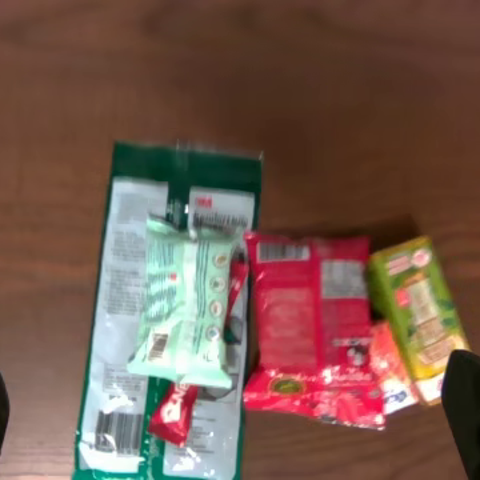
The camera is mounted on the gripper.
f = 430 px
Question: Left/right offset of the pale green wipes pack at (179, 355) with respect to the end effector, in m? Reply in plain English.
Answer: Measured sideways from the fingers, the position of the pale green wipes pack at (179, 355) is 0.029 m to the left.

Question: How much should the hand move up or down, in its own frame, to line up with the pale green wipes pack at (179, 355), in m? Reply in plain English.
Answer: The up/down offset of the pale green wipes pack at (179, 355) from the tool axis, in the tool frame, is 0.154 m down.

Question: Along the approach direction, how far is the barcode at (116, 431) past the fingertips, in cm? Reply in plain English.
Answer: Depth-wise, along the approach, the barcode at (116, 431) lies in front of the fingers by 18.1 cm.

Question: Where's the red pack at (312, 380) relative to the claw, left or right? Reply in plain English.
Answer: Compared with the jaws, the red pack at (312, 380) is off to the right.

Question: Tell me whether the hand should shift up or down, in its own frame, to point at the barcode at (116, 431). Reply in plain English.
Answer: In gripper coordinates, pointing straight at the barcode at (116, 431) requires the gripper to move down.

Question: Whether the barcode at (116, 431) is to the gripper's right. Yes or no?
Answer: No.

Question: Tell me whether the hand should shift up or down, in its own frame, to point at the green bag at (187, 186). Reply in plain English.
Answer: To aim directly at the green bag at (187, 186), the end effector must shift, in its own frame, down.

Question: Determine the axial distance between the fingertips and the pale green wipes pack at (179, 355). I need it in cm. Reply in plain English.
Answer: Moving straight along its axis, the tool tip reaches the level of the pale green wipes pack at (179, 355) after 20.0 cm.

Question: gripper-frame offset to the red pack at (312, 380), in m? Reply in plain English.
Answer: In the end effector's own frame, reaching the red pack at (312, 380) takes a move of 0.076 m to the right, 0.174 m down and 0.194 m forward.

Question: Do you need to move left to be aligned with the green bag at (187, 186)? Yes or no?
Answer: Yes.

